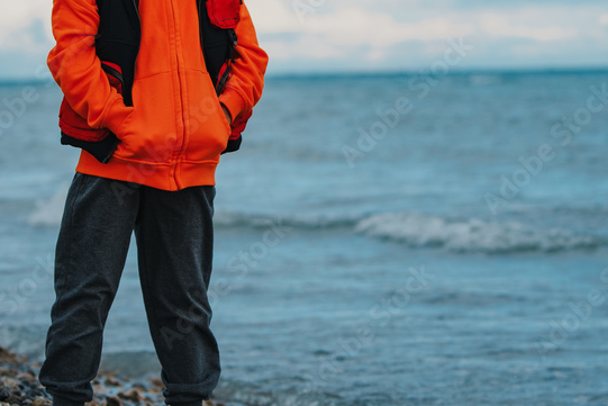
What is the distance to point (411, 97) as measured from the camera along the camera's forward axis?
59.7m

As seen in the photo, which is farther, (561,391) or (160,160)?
(561,391)

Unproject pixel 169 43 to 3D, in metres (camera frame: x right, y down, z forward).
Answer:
(-0.51, -0.60, 3.41)

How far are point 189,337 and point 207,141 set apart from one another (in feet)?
2.71

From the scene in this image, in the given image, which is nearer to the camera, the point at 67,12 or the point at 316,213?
the point at 67,12

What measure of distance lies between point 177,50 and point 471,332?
198 inches

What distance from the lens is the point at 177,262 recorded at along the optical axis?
363cm

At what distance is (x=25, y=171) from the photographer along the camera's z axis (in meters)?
22.5

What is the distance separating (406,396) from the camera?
6.32m

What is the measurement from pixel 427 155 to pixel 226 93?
20.8 m

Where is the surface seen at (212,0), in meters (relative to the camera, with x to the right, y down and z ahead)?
(-0.35, -0.77, 3.46)

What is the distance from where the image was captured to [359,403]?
6.24 meters

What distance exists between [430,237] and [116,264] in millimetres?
9372

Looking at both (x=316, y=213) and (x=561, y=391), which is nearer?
(x=561, y=391)

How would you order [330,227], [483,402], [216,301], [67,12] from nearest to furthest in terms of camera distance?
[67,12] → [483,402] → [216,301] → [330,227]

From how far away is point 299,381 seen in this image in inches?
263

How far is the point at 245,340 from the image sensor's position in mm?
7711

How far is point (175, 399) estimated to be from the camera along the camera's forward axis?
3819 millimetres

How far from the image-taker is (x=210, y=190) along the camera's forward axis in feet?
12.0

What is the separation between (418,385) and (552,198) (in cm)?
1048

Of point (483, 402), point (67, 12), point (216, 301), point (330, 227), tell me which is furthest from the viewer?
point (330, 227)

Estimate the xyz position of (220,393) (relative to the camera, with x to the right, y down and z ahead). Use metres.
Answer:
(-0.58, 1.32, 6.53)

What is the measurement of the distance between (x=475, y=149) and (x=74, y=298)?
22806 mm
